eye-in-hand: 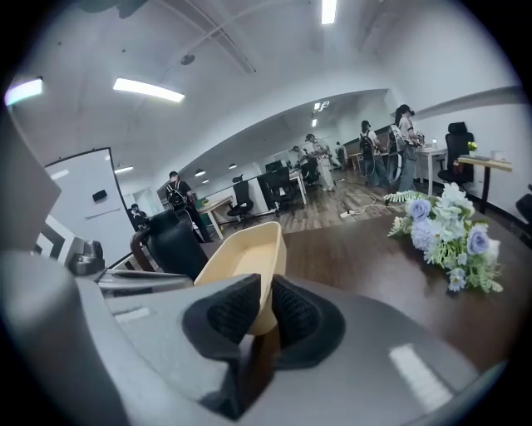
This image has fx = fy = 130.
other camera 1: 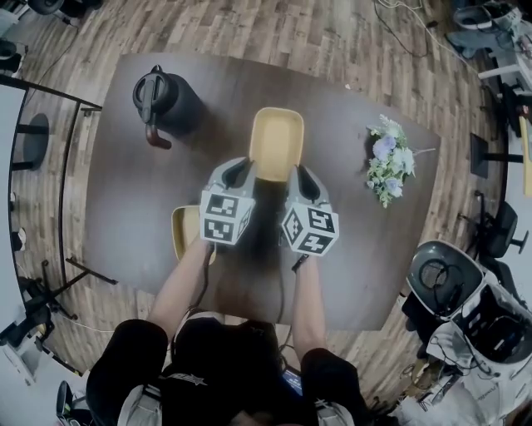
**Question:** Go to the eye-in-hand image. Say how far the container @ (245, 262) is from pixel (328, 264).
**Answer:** It's about 16.4 centimetres.

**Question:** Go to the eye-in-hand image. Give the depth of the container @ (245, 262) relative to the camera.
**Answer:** Somewhere near 19.3 centimetres.

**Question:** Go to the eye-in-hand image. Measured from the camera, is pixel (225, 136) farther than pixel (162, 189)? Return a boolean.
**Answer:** false

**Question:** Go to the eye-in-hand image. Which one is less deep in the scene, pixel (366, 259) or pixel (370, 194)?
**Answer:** Pixel (366, 259) is the nearer one.

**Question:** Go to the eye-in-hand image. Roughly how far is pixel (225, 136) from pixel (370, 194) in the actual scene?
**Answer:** About 332.5 centimetres, straight-line.

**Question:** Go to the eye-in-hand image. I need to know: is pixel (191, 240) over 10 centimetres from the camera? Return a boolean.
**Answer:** true

